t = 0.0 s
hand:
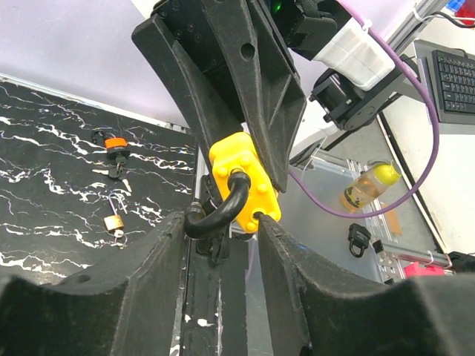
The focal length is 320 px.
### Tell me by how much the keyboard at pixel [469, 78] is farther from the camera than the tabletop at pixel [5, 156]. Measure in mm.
about 133 mm

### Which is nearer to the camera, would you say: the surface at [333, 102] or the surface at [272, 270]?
the surface at [272, 270]

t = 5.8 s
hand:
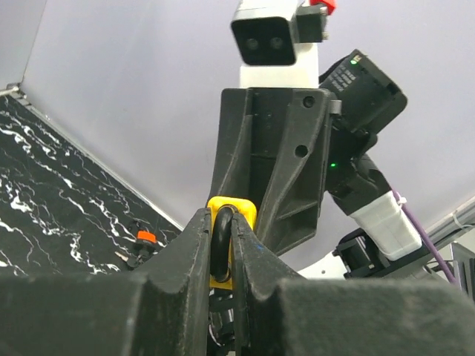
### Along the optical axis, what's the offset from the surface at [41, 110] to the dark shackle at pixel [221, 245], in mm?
about -727 mm

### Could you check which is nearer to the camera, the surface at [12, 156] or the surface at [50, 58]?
the surface at [12, 156]

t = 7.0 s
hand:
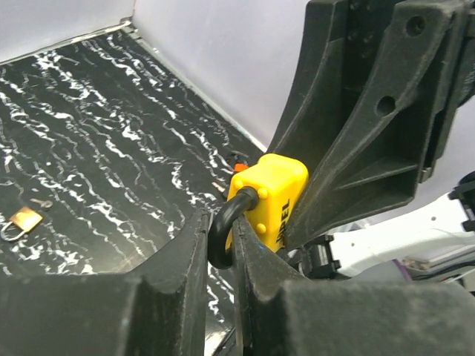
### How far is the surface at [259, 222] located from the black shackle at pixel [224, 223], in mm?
about 23 mm

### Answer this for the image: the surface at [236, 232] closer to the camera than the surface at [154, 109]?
yes

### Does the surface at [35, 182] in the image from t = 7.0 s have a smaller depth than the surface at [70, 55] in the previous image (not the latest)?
yes

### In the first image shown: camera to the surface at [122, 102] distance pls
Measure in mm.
about 794 mm

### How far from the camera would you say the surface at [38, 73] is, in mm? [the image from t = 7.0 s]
about 674 mm

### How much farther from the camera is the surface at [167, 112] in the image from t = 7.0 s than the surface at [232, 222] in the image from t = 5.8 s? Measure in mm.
629 mm

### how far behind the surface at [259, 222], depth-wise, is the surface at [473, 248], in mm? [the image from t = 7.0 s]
about 548 mm

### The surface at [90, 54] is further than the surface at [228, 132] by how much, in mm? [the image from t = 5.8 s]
about 547 mm

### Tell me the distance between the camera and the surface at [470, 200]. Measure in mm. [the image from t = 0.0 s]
about 2190 mm

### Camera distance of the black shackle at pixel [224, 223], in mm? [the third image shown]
about 128 mm

